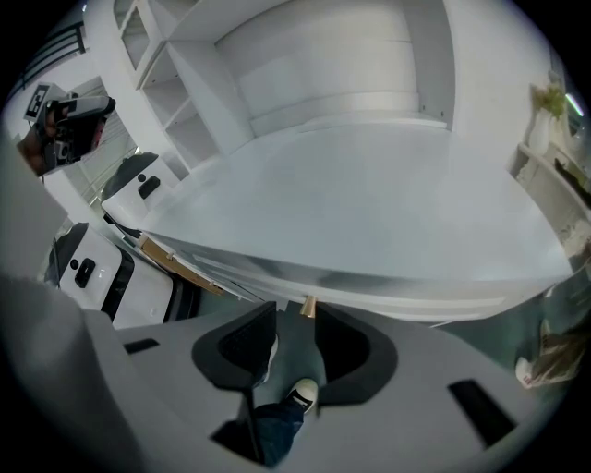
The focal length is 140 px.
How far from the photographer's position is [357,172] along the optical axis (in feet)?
0.429

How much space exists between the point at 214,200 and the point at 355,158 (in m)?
0.207

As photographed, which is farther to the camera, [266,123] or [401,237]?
[266,123]

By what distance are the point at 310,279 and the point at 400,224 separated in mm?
74

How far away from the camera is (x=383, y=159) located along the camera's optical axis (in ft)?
0.456

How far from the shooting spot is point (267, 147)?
32.7 cm

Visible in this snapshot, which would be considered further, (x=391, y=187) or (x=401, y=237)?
(x=391, y=187)

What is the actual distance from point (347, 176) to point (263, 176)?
119 mm

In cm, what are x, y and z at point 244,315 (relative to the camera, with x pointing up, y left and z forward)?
(-4.8, 3.0, 7.3)

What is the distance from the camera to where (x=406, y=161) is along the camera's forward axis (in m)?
0.127

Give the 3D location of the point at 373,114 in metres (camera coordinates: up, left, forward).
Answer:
(0.345, -0.224, 0.292)

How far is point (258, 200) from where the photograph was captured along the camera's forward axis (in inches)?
5.91

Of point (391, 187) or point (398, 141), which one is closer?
point (391, 187)

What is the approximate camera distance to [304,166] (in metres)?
0.173

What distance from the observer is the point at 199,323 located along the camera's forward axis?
0.057 meters

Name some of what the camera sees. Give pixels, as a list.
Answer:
- small tan knob (307, 306)

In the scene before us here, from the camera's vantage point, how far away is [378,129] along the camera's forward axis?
8.65 inches
